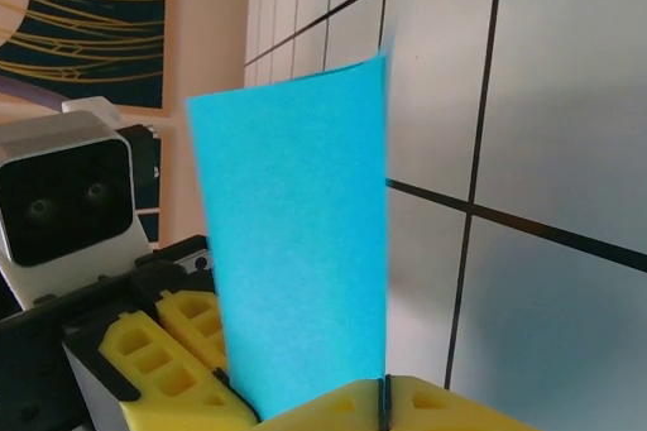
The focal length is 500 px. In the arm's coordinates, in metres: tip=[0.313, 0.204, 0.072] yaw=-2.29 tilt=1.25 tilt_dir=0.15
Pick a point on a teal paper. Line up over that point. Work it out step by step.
Teal paper: at (308, 154)
Where the gripper would land: (625, 385)
Error right in the image ~ 0.003 m
Error up in the image ~ 0.047 m
Image right, in the arm's axes = (cos(yaw), sin(yaw)) = (cos(-2.29), sin(-2.29)) = (-0.659, -0.752)
Image up, in the arm's axes = (-sin(yaw), cos(yaw)) = (0.752, -0.659)
Move = error right * image right + error up * image up = 0.003 * (-0.659, -0.752) + 0.047 * (0.752, -0.659) = (0.033, -0.033) m
Goal = tip + move = (0.313, 0.204) + (0.033, -0.033) = (0.346, 0.171) m
Distance to move = sqrt(0.033**2 + (-0.033)**2) = 0.047 m
Lined up already (within 0.02 m)? 0.047 >= 0.02, so no
